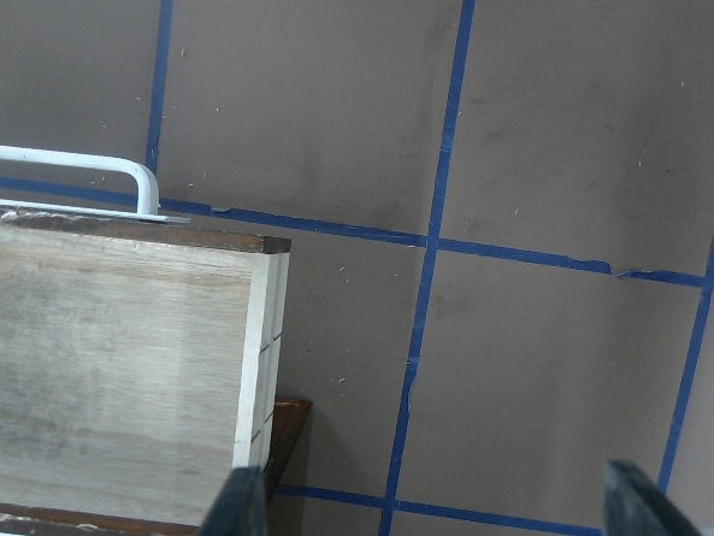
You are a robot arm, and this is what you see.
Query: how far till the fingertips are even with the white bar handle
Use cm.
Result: 16.7
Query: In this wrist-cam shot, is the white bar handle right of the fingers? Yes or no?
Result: No
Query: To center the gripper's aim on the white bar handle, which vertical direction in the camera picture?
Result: up
